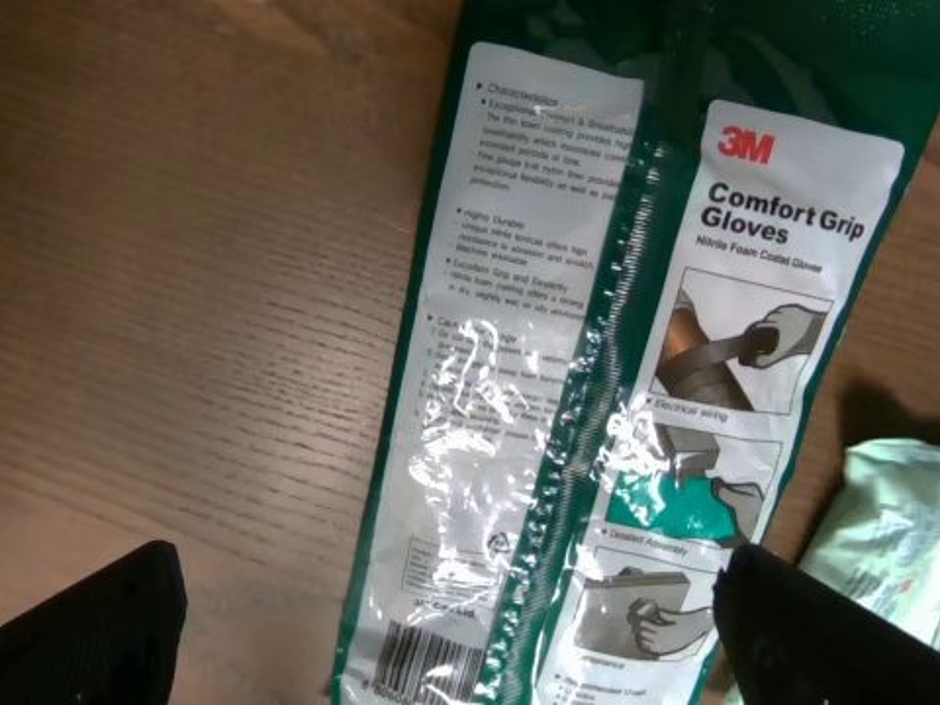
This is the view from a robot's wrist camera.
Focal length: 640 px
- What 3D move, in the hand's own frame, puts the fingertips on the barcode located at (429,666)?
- left by 0.2 inches, down by 5.1 inches, forward by 3.3 inches
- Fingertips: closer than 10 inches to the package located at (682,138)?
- yes
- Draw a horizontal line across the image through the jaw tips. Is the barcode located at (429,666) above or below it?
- below
